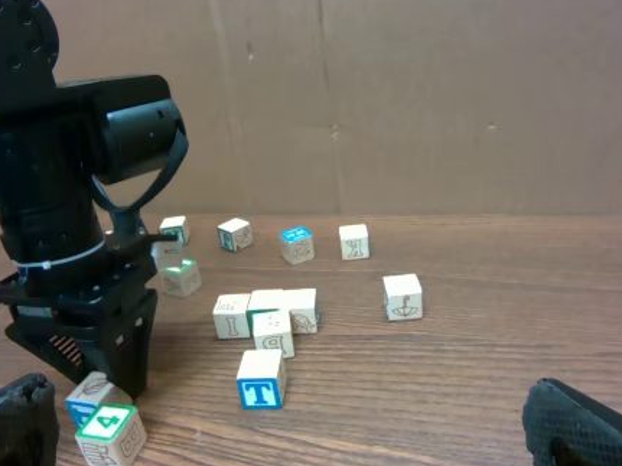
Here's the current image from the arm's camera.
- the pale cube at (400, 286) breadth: 0.033m
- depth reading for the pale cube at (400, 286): 0.415m
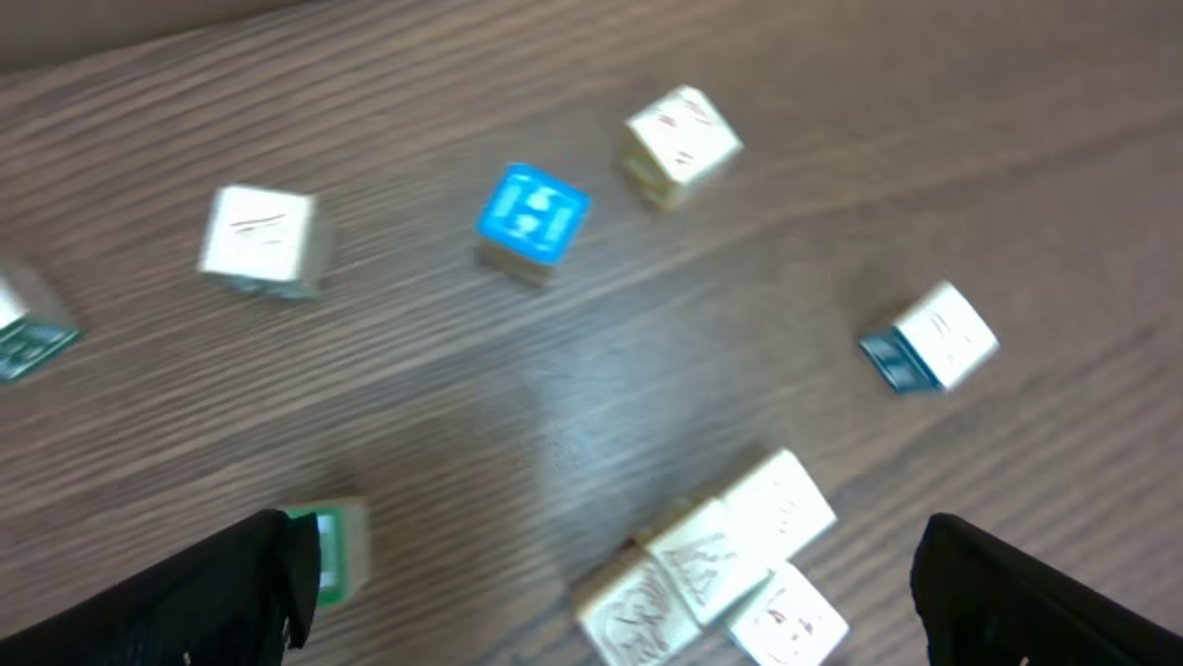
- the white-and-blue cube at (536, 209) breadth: 0.031m
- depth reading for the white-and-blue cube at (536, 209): 0.210m
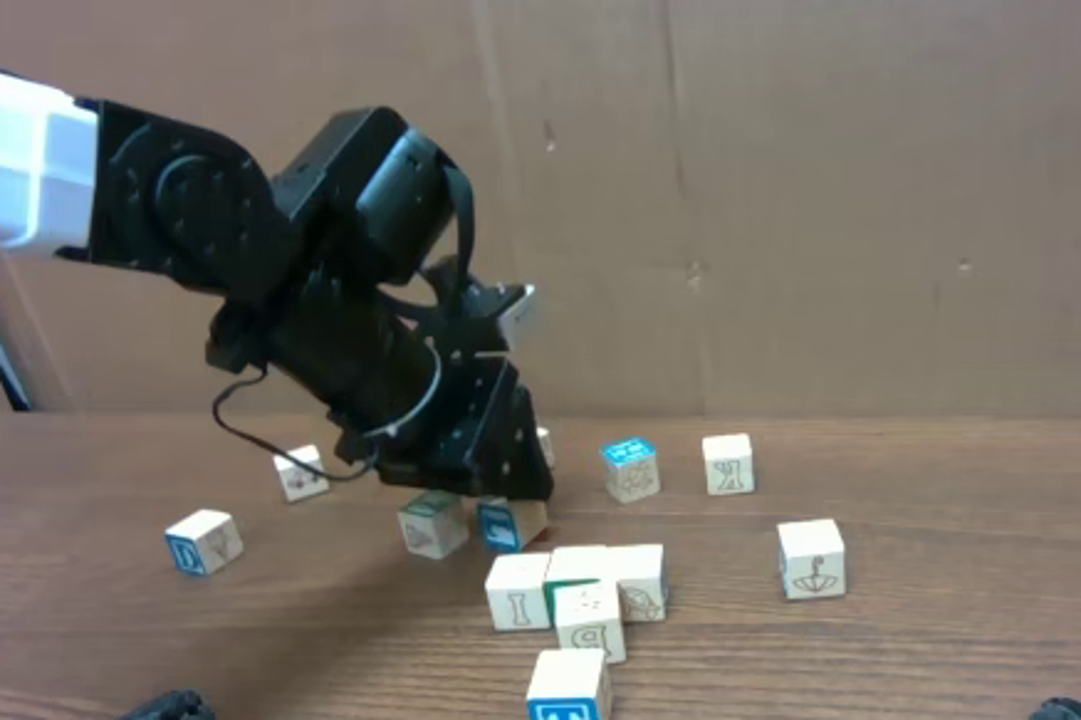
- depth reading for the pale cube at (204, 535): 0.511m
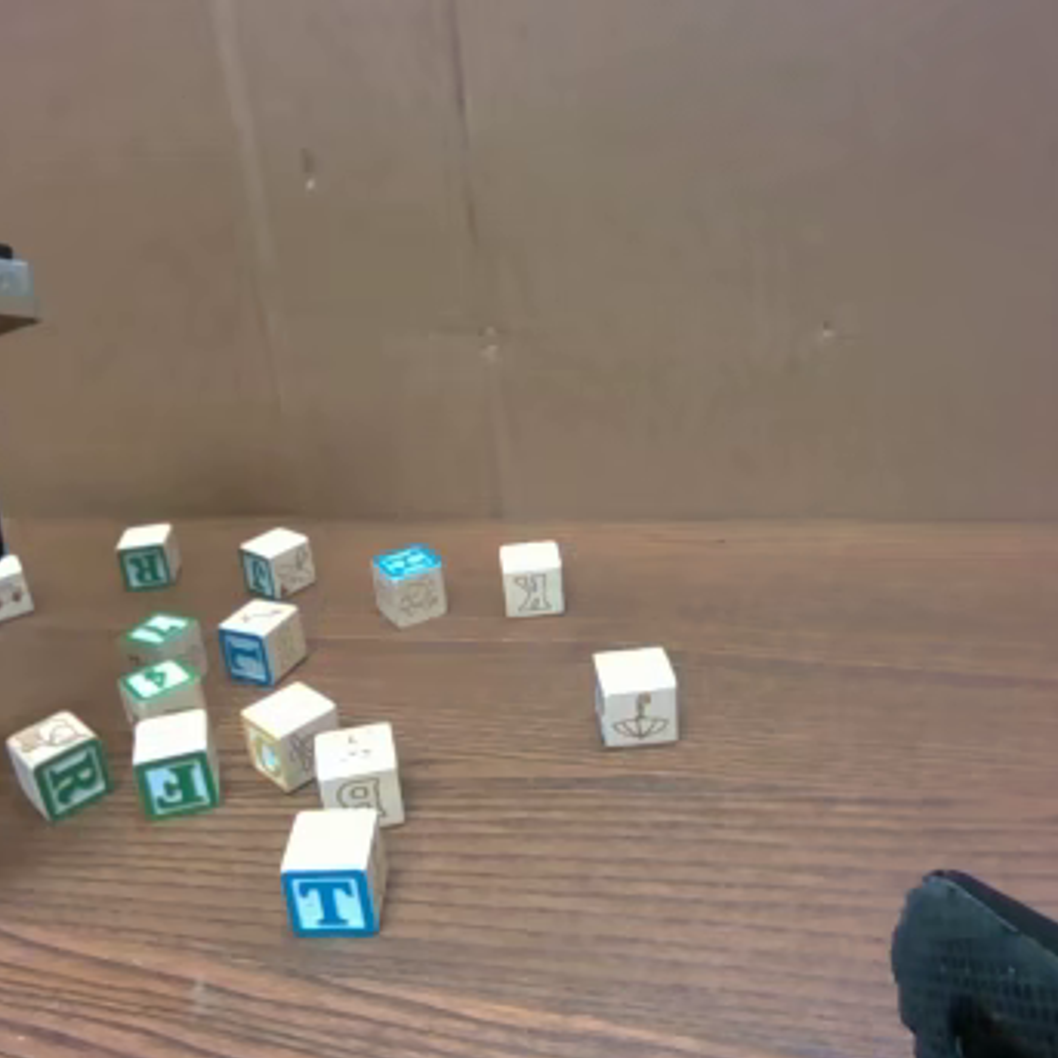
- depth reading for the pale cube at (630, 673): 0.410m
